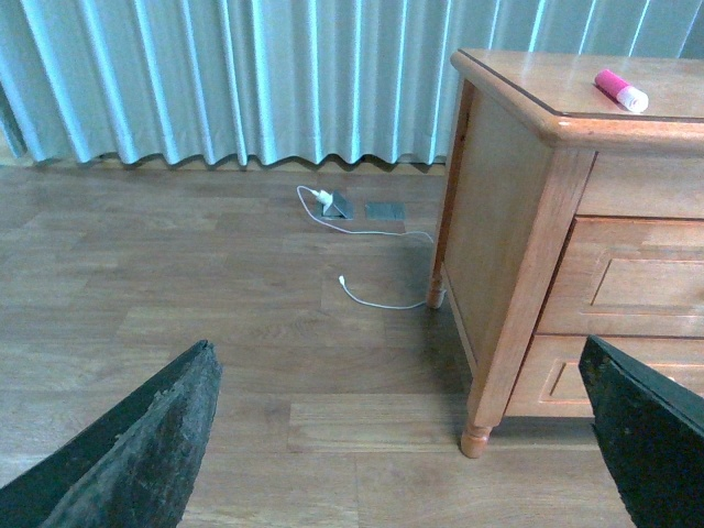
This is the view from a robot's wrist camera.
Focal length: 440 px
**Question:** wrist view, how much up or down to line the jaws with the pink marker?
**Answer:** Up: 1.2 cm.

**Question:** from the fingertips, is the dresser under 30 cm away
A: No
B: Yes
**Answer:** A: No

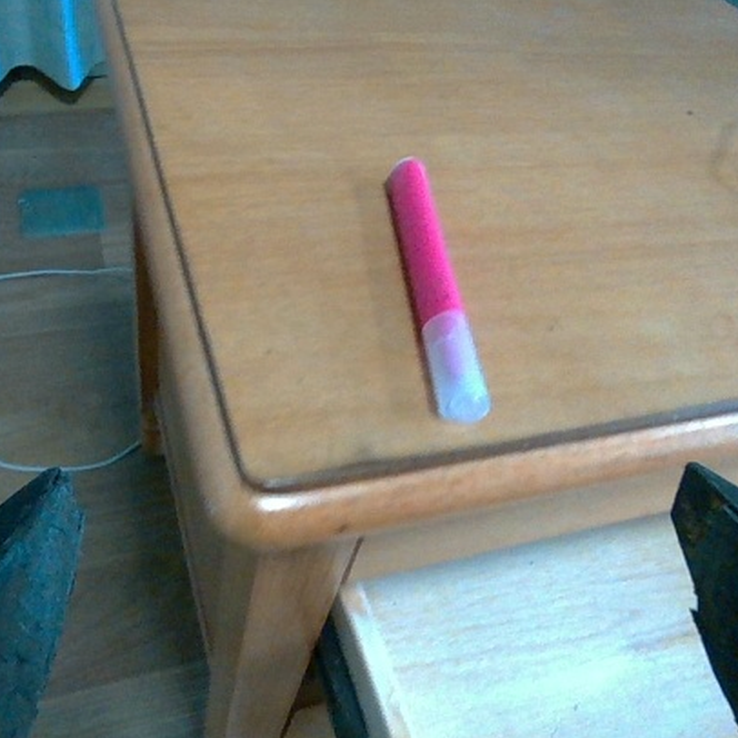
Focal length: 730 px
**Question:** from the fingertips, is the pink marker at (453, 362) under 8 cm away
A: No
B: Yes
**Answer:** A: No

